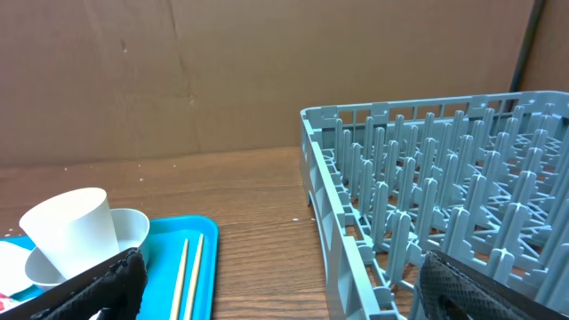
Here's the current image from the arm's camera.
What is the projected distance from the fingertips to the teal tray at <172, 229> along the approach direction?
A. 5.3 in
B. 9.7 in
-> B.
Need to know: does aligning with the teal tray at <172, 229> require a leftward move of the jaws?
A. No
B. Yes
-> B.
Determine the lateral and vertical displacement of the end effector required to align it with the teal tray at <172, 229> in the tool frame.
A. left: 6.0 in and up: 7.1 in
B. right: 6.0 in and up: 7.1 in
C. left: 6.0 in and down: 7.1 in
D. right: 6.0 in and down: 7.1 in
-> C.
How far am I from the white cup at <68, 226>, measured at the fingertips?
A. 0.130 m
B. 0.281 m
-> B.
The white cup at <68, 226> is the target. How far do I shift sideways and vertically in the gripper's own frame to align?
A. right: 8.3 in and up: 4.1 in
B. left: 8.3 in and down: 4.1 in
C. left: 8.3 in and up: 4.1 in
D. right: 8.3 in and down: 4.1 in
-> B.
